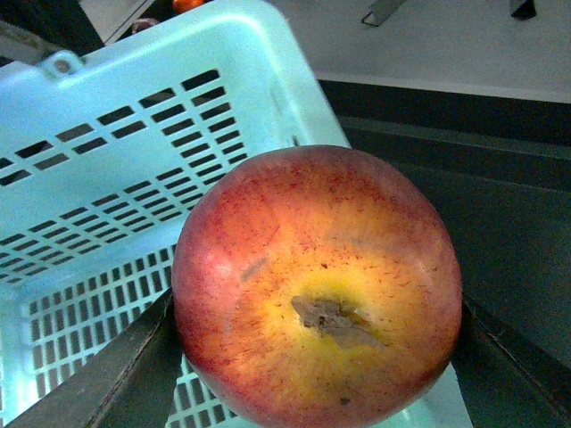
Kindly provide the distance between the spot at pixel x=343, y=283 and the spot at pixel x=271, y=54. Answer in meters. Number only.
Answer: 0.154
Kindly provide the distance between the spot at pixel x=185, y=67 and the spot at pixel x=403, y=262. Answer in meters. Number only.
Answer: 0.196
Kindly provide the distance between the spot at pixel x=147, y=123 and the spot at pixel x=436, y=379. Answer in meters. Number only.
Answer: 0.228
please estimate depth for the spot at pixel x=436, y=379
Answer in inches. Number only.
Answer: 3.0
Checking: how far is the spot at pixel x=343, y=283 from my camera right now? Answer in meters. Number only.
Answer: 0.068
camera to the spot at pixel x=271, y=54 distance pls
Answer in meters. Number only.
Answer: 0.185
